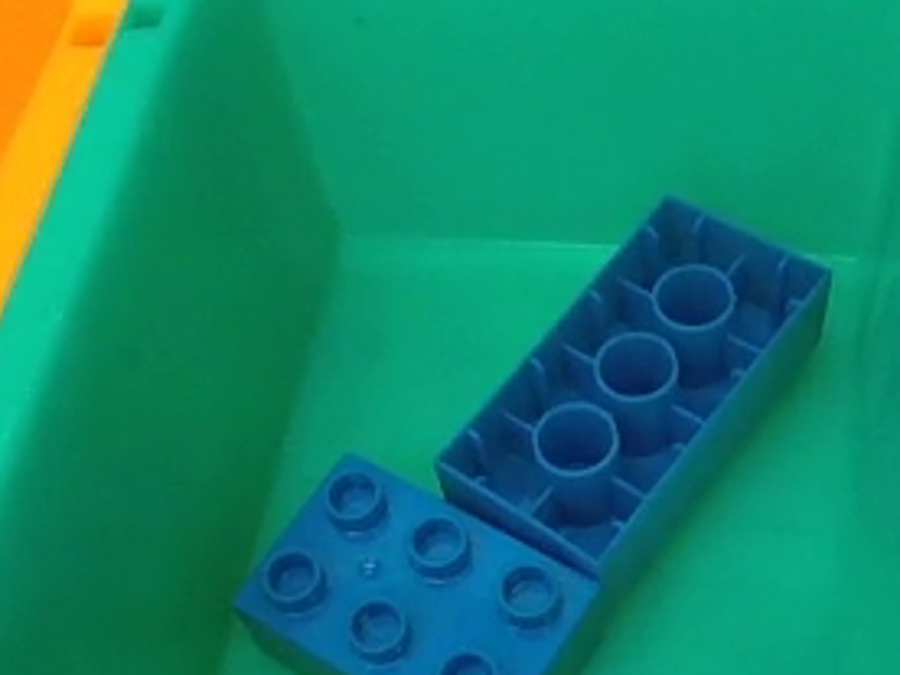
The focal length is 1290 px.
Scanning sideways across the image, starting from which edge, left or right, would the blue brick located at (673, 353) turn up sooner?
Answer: right
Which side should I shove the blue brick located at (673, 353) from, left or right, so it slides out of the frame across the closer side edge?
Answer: left
